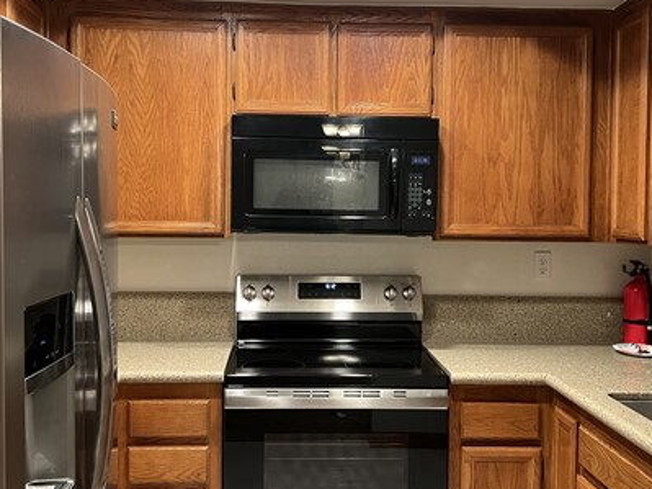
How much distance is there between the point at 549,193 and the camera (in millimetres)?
2867

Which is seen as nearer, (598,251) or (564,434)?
(564,434)

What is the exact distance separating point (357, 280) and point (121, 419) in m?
1.06

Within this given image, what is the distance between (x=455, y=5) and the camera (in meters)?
2.78

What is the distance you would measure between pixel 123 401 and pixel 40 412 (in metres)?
1.21

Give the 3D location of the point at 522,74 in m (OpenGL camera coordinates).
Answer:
(0.75, 0.65, -2.83)

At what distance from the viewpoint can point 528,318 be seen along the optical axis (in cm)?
313

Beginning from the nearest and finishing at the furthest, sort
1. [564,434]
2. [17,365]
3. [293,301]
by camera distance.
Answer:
[17,365] → [564,434] → [293,301]

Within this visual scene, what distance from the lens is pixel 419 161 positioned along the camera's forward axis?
2742mm

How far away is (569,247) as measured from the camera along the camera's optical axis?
10.4 ft

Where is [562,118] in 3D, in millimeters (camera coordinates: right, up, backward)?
(908, 483, -2846)

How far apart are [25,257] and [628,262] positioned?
8.67 feet

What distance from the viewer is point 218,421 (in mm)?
2525

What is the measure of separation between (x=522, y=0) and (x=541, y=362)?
4.37ft

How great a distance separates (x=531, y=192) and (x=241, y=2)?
1320 mm

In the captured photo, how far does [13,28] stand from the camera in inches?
45.5

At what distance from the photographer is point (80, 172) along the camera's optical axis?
4.84 feet

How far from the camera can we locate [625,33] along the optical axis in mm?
2736

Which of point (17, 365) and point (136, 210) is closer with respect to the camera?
point (17, 365)

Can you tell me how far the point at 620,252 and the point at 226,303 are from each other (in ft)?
5.49

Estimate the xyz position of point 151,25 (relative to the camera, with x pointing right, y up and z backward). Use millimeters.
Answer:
(-654, 820, -2737)

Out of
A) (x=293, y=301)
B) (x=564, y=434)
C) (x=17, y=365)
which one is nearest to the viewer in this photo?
(x=17, y=365)

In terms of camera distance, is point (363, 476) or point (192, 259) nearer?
point (363, 476)
